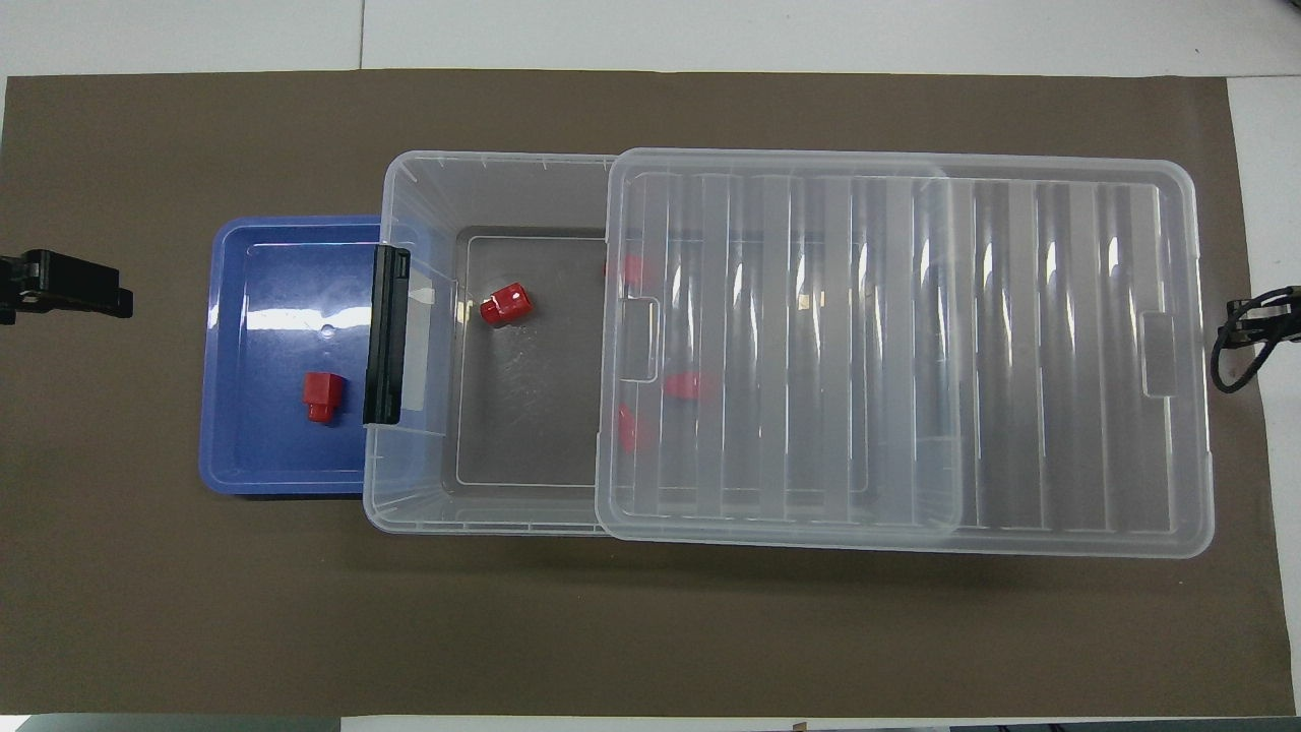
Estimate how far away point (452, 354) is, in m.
0.853
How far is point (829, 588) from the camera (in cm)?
82.8
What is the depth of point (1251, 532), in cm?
83.6
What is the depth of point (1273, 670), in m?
0.812
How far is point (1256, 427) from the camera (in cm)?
84.4
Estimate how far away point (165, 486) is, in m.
0.840
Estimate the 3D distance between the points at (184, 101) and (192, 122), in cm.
3.1
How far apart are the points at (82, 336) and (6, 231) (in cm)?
17.1
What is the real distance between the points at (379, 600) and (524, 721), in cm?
22.2
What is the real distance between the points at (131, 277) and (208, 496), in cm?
30.0
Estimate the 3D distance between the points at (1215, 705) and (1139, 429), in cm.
41.9
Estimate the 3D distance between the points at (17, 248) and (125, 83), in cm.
25.0
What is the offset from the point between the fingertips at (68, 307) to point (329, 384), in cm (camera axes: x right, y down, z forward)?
6.2, 6.7, 29.6
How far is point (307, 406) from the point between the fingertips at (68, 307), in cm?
31.4
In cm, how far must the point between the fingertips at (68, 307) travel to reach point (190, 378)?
34.6
